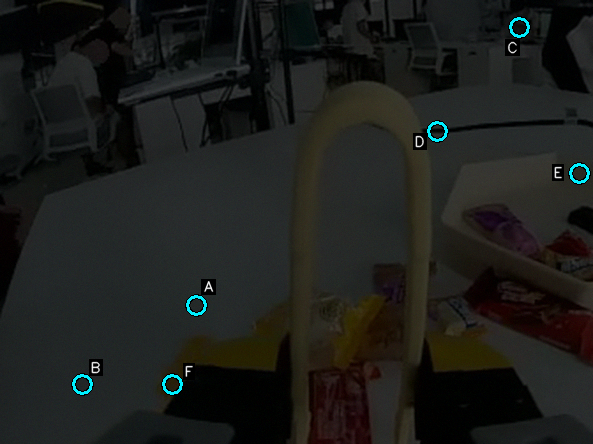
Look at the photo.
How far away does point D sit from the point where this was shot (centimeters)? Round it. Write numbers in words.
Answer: forty-nine centimetres
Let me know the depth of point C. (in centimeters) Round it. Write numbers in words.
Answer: three hundred twenty-five centimetres
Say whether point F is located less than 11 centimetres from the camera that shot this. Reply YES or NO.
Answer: NO
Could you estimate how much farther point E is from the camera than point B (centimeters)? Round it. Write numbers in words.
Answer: ten centimetres
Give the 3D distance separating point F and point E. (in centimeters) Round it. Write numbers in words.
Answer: thirty-eight centimetres
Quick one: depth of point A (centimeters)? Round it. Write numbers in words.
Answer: twenty-five centimetres
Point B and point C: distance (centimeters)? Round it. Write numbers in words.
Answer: four hundred sixty-seven centimetres
